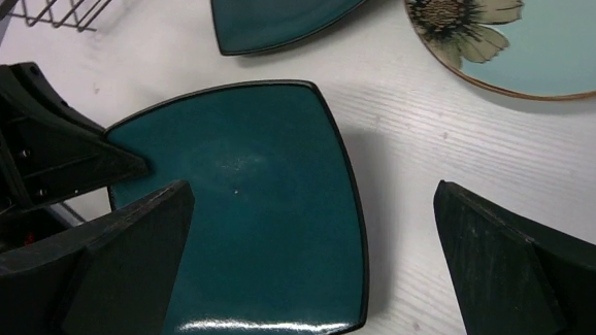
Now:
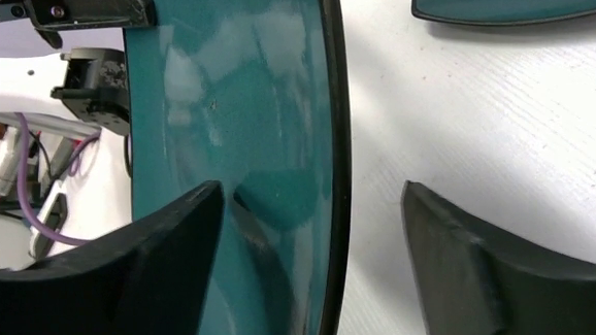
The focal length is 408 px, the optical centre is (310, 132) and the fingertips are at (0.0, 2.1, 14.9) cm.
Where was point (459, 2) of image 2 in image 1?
[252, 36]
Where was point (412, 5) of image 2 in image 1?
[219, 48]
